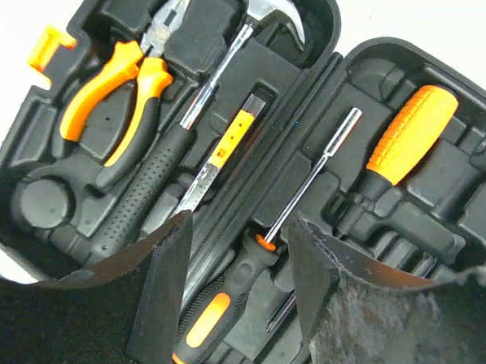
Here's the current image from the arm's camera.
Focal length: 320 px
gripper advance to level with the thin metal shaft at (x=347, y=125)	2.7 inches
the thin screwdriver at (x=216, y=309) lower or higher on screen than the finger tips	Lower
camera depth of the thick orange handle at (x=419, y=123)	7.3 inches
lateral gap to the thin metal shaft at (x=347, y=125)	Right 2.6 inches
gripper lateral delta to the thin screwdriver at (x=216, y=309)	Left 0.5 inches
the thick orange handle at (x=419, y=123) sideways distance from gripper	Right 4.1 inches
